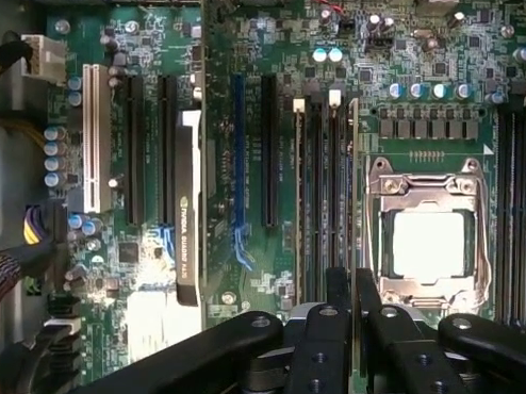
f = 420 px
Q1. If the camera were level and pointing due south, would the CPU socket be toward the west or east?
A1. West.

Q2. Which side of the frame, left or right, is free of the CPU socket?
A2. Left.

